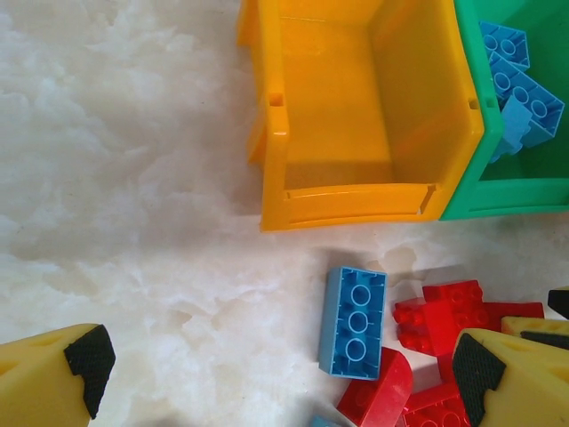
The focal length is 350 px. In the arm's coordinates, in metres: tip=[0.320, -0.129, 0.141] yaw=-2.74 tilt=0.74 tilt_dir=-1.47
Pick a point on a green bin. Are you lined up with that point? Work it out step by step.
Green bin: pixel (528, 181)
Where the gripper would land if lowered vertically: (225, 321)
Error right in the image ≈ 0.195 m
Error up in the image ≈ 0.092 m
Image right, in the arm's axes = (cos(yaw), sin(yaw)) = (cos(-2.74), sin(-2.74)) = (-0.920, -0.391)
Image up, in the arm's axes = (-sin(yaw), cos(yaw)) = (0.391, -0.920)
Move = error right × image right + error up × image up = 0.195 × (-0.920, -0.391) + 0.092 × (0.391, -0.920) = (-0.143, -0.161) m
Target = tip + move = (0.320, -0.129) + (-0.143, -0.161) = (0.177, -0.290) m
Length of the move = √((-0.143)² + (-0.161)²) = 0.215 m
Lined up (within 0.02 m)? 0.215 ≥ 0.02, so no
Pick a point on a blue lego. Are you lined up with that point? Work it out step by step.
Blue lego: pixel (354, 302)
Where the gripper would land if lowered vertically: (225, 321)
Error right in the image ≈ 0.075 m
Error up in the image ≈ 0.013 m
Image right, in the arm's axes = (cos(yaw), sin(yaw)) = (cos(-2.74), sin(-2.74)) = (-0.920, -0.391)
Image up, in the arm's axes = (-sin(yaw), cos(yaw)) = (0.391, -0.920)
Move = error right × image right + error up × image up = 0.075 × (-0.920, -0.391) + 0.013 × (0.391, -0.920) = (-0.064, -0.041) m
Target = tip + move = (0.320, -0.129) + (-0.064, -0.041) = (0.256, -0.170) m
Length of the move = √((-0.064)² + (-0.041)²) = 0.076 m
Lined up (within 0.02 m)? 0.076 ≥ 0.02, so no
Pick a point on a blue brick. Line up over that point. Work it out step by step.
Blue brick: pixel (546, 107)
Where the gripper would land if lowered vertically: (225, 321)
Error right in the image ≈ 0.207 m
Error up in the image ≈ 0.144 m
Image right, in the arm's axes = (cos(yaw), sin(yaw)) = (cos(-2.74), sin(-2.74)) = (-0.920, -0.391)
Image up, in the arm's axes = (-sin(yaw), cos(yaw)) = (0.391, -0.920)
Move = error right × image right + error up × image up = 0.207 × (-0.920, -0.391) + 0.144 × (0.391, -0.920) = (-0.134, -0.213) m
Target = tip + move = (0.320, -0.129) + (-0.134, -0.213) = (0.186, -0.342) m
Length of the move = √((-0.134)² + (-0.213)²) = 0.252 m
Lined up to begin with (within 0.02 m)? 0.252 ≥ 0.02, so no
